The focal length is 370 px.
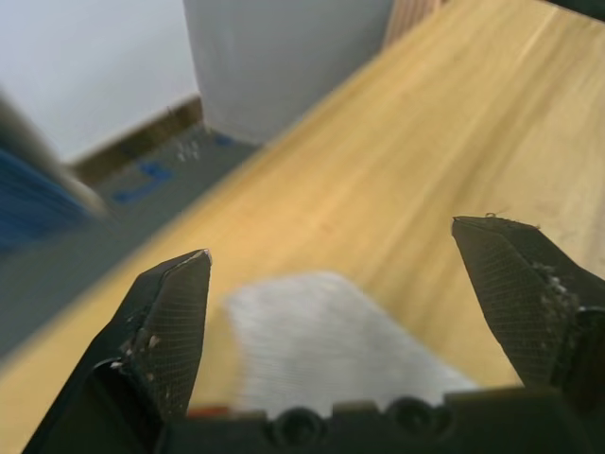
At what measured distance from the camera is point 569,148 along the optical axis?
0.300 metres

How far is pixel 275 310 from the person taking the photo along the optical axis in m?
0.180

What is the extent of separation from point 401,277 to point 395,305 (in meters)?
0.018

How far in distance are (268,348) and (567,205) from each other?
23.5cm

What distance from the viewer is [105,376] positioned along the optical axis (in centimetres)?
6.0

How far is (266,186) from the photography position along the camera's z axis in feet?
0.762

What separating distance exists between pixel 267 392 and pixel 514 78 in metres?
0.349

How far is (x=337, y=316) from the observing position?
18.5 centimetres

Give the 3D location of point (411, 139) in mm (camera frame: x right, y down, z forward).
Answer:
(80, -65, 281)

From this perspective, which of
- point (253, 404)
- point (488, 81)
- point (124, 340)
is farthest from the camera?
point (488, 81)

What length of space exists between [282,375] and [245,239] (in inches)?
3.02

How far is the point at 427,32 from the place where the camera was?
36.6 cm

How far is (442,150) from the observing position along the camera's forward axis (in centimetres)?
27.9

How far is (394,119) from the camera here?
0.289 metres

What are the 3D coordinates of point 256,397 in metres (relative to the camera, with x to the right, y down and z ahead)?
(-0.021, 0.073, 0.157)

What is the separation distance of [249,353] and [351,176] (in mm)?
135

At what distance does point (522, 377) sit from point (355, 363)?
10.3 centimetres

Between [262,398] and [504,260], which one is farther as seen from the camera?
[262,398]

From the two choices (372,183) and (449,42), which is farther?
(449,42)

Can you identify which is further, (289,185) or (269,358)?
(289,185)

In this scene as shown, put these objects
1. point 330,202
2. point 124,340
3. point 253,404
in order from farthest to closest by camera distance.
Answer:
point 330,202
point 253,404
point 124,340

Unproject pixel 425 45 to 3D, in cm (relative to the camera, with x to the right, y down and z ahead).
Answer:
(11.5, -17.0, 35.1)

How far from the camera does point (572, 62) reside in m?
0.364
